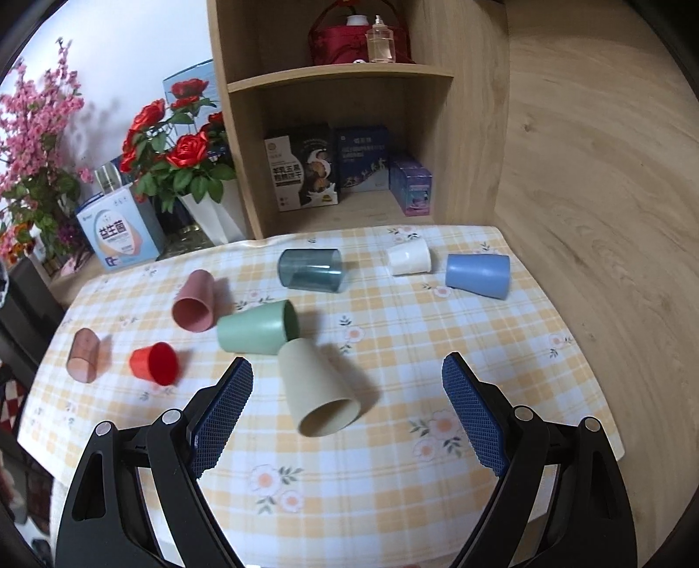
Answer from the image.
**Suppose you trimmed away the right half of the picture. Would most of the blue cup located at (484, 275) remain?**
no

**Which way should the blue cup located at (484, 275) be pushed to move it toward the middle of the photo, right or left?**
left

